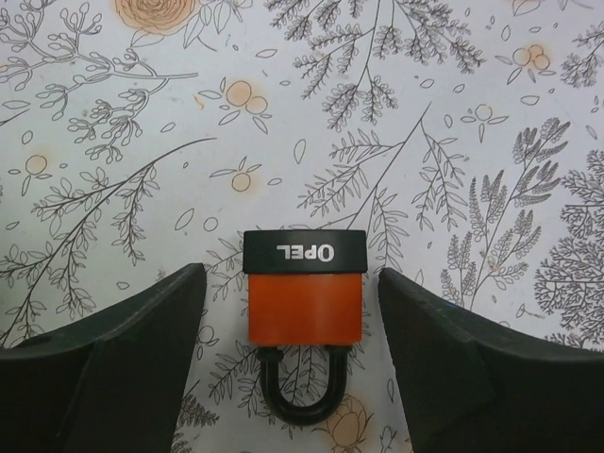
In camera coordinates, the surface at [443, 394] has a depth of 9 cm.
In this image, the depth of the surface at [168, 77] is roughly 17 cm.
The surface at [452, 224] is at a depth of 16 cm.
From the viewpoint of this photo, the surface at [235, 391] is 14 cm away.
Looking at the surface at [40, 256] and the surface at [68, 424], what sits nearer the lens is the surface at [68, 424].
Along the camera's viewing axis, the surface at [112, 99] is 17 cm out.
